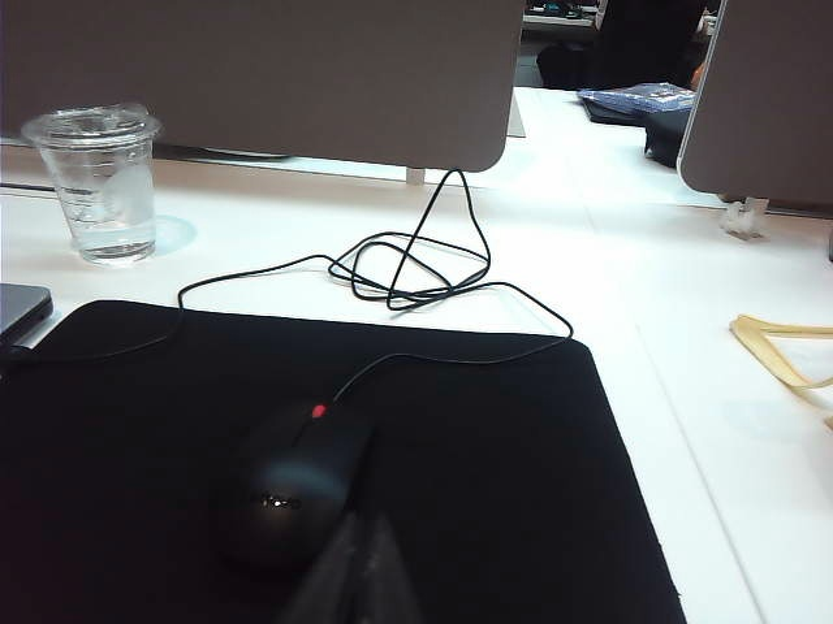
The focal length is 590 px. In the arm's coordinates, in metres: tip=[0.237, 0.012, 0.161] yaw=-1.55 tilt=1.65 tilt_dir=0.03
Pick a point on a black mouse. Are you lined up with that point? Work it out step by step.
Black mouse: at (293, 481)
Where the gripper would land if it went straight down: below the picture
Offset right in the picture: about -0.043 m
Offset up in the picture: about 0.131 m
Picture right, in the arm's axes = (cos(yaw), sin(yaw)) = (cos(-1.55), sin(-1.55)) = (0.021, -1.000)
Picture up, in the arm's axes = (-sin(yaw), cos(yaw)) = (1.000, 0.021)
Move = offset right * picture right + offset up * picture up = -0.043 * (0.021, -1.000) + 0.131 * (1.000, 0.021) = (0.130, 0.046) m
Goal = tip + move = (0.237, 0.012) + (0.130, 0.046) = (0.367, 0.058) m
Distance to move = sqrt(0.130^2 + 0.046^2) = 0.138 m
Lined up (within 0.02 m)? 0.138 >= 0.02, so no
